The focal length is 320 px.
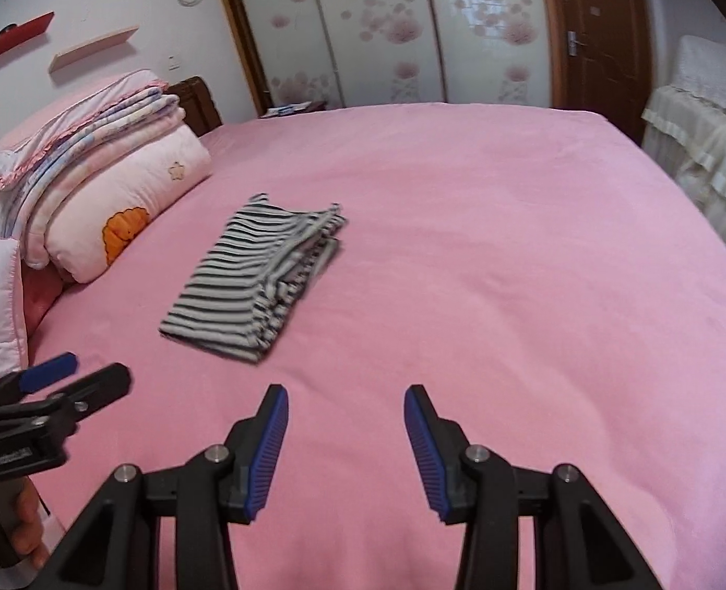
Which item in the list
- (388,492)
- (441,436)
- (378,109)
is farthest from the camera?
(378,109)

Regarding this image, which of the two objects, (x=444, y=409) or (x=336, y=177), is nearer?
(x=444, y=409)

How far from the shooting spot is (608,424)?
229 millimetres

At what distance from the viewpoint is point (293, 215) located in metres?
0.55

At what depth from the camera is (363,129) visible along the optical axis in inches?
39.81

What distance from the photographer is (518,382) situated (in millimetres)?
286

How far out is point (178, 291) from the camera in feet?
1.66

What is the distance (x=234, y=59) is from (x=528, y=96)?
200.8 cm

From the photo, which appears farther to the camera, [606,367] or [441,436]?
[606,367]

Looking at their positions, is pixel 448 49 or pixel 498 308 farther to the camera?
pixel 448 49

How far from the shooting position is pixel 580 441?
0.745 feet

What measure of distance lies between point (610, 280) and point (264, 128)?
1520 mm

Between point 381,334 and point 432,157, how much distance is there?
550 mm

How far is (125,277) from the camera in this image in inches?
23.40

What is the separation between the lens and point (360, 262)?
464 mm

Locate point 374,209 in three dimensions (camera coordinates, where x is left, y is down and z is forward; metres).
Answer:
(-0.022, -0.157, 0.575)

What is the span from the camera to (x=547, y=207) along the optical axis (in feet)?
1.63

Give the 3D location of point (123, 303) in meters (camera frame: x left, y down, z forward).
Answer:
(0.486, 0.013, 0.521)

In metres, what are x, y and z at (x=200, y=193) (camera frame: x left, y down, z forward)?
(0.492, -0.314, 0.855)

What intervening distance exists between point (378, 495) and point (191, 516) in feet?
0.76

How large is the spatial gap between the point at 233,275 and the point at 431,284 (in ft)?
0.94

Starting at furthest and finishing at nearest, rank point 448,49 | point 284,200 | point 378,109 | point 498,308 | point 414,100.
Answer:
point 414,100, point 448,49, point 378,109, point 284,200, point 498,308

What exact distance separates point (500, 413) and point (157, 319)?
0.52m
